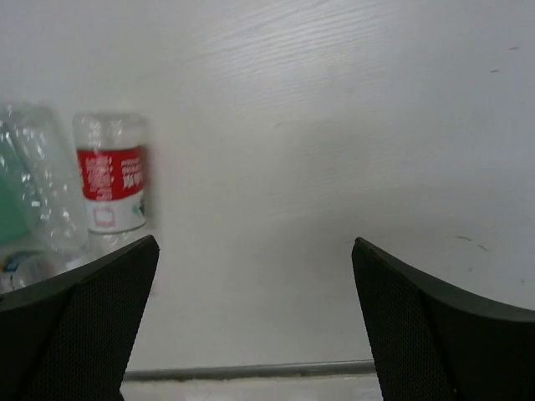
gap between jaw tips and the bottle at x=109, y=138? I need it in inches.
Roughly 10.1 in
